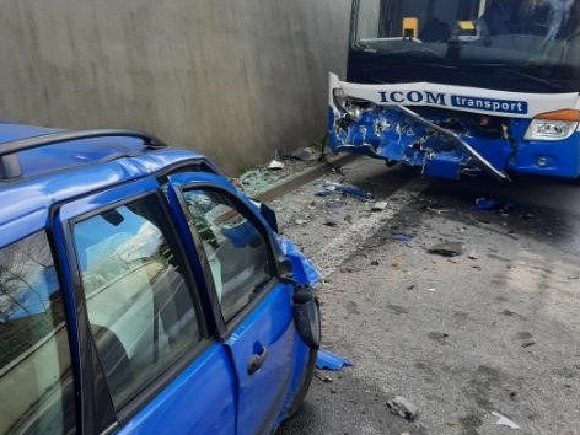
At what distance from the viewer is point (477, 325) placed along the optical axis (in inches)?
172

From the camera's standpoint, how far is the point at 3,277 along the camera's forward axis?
1339 millimetres

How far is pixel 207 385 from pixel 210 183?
2.41 ft

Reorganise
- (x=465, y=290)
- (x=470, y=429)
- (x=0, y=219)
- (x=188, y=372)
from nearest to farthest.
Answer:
(x=0, y=219) < (x=188, y=372) < (x=470, y=429) < (x=465, y=290)

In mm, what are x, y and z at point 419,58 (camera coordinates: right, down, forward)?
(1494, -1836, 7145)

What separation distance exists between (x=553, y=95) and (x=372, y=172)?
2.88 m

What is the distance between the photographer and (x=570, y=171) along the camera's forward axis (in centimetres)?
640

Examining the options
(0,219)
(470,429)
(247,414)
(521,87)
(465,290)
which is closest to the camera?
(0,219)

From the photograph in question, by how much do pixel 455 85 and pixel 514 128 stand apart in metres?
0.80

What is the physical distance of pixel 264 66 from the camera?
8.31 meters

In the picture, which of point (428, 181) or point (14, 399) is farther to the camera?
point (428, 181)

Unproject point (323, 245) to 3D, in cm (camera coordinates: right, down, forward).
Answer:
(32, 26, 581)

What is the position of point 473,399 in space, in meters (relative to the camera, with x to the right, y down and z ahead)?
(1.03, 1.02, 3.48)

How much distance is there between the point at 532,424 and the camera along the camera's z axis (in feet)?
10.8

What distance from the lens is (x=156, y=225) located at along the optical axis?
187 cm

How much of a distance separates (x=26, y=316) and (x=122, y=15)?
5.30 metres

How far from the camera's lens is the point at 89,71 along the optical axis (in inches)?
227

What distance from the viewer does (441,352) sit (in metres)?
3.98

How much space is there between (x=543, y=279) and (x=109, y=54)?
4.51m

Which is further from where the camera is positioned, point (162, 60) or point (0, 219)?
point (162, 60)

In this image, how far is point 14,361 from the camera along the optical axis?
4.66 ft

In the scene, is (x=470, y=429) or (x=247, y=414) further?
(x=470, y=429)

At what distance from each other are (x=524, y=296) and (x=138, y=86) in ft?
13.7
